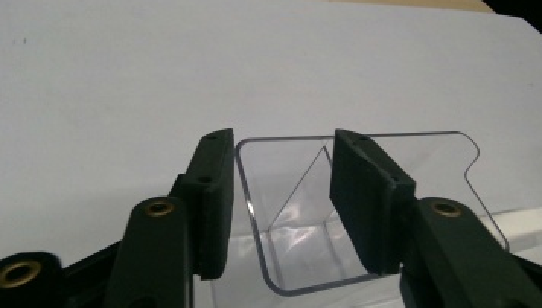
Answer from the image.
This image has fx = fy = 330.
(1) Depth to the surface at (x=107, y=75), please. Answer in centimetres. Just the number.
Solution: 26
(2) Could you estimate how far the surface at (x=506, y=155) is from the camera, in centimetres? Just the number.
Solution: 35
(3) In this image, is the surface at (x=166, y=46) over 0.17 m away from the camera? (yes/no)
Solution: yes
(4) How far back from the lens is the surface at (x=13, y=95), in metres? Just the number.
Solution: 0.23
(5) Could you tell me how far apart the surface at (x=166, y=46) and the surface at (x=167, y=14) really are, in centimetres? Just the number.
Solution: 5
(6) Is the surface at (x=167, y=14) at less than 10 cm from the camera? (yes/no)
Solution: no
